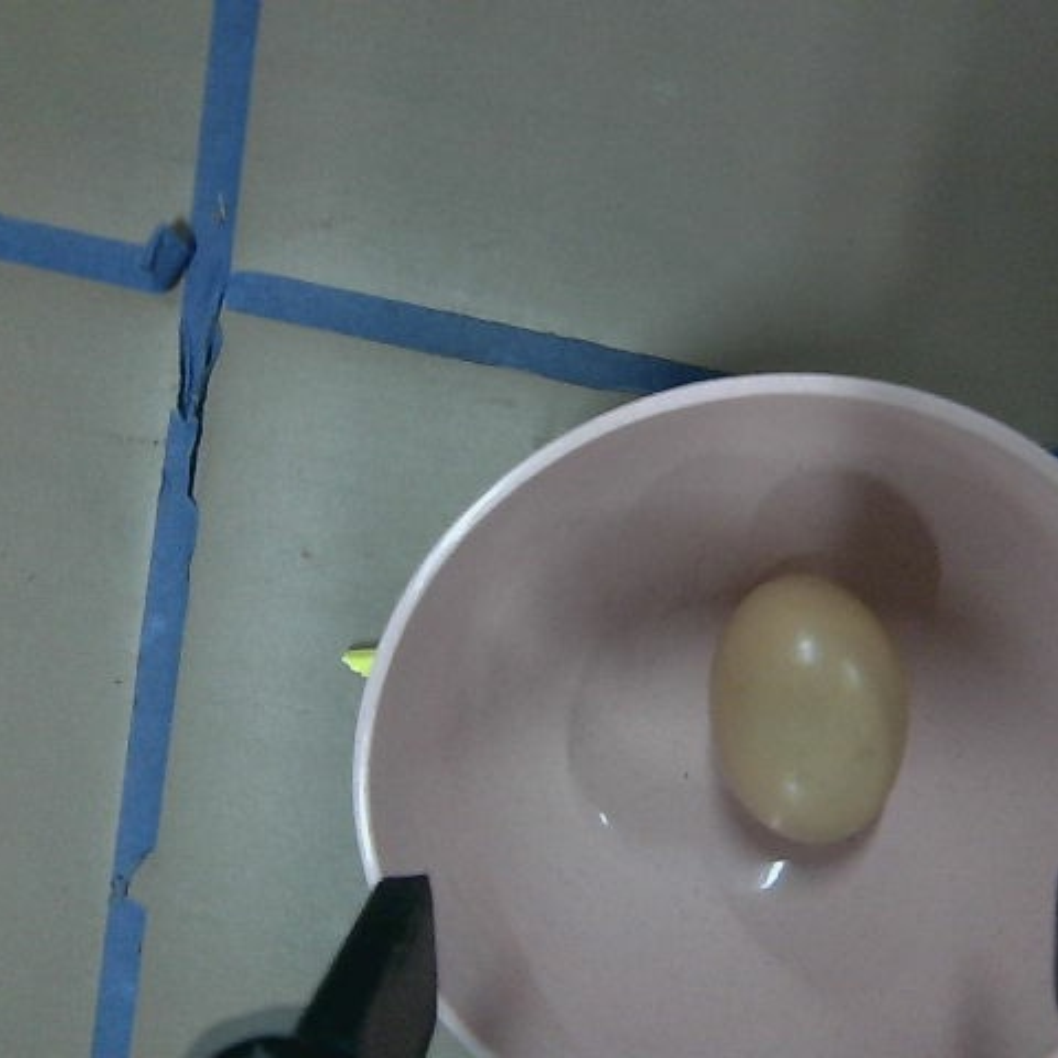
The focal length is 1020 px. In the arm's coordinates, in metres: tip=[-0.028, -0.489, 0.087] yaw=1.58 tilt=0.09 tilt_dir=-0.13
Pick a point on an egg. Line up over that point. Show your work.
Egg: pixel (807, 671)
Where the gripper would land: (719, 741)
Gap right in the image ≈ 0.017 m
Gap up in the image ≈ 0.019 m
Image right, in the arm's axes = (cos(yaw), sin(yaw)) = (cos(1.58), sin(1.58)) = (-0.009, 1.000)
Image up, in the arm's axes = (-sin(yaw), cos(yaw)) = (-1.000, -0.009)
Move = gap right · image right + gap up · image up = 0.017 · (-0.009, 1.000) + 0.019 · (-1.000, -0.009) = (-0.019, 0.017) m
Goal = tip + move = (-0.028, -0.489) + (-0.019, 0.017) = (-0.047, -0.472) m
Length of the move = √((-0.019)² + 0.017²) = 0.025 m
Lined up before the move (within 0.02 m)? 0.025 ≥ 0.02, so no
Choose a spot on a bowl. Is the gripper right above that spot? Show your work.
Bowl: pixel (620, 915)
Where the gripper would land: (719, 741)
Gap right in the image ≈ -0.023 m
Gap up in the image ≈ -0.044 m
Image right, in the arm's axes = (cos(yaw), sin(yaw)) = (cos(1.58), sin(1.58)) = (-0.009, 1.000)
Image up, in the arm's axes = (-sin(yaw), cos(yaw)) = (-1.000, -0.009)
Move = gap right · image right + gap up · image up = -0.023 · (-0.009, 1.000) + (-0.044) · (-1.000, -0.009) = (0.044, -0.023) m
Goal = tip + move = (-0.028, -0.489) + (0.044, -0.023) = (0.016, -0.512) m
Length of the move = √(0.044² + (-0.023)²) = 0.050 m
Lined up (within 0.02 m)? 0.050 ≥ 0.02, so no
